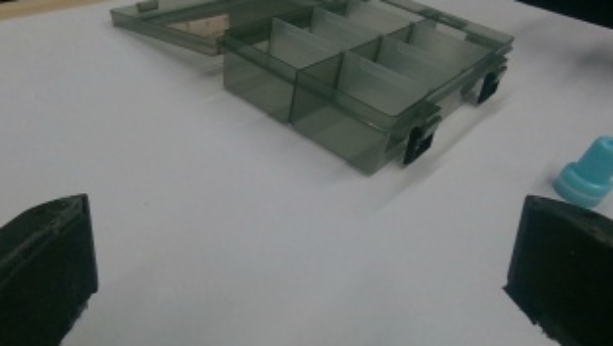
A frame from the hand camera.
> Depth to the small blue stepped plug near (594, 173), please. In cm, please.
26.0
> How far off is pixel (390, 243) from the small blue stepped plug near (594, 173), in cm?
13.5
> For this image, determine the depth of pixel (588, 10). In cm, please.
62.1
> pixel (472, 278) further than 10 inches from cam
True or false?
False
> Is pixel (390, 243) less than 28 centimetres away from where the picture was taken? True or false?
True
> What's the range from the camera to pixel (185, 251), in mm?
188
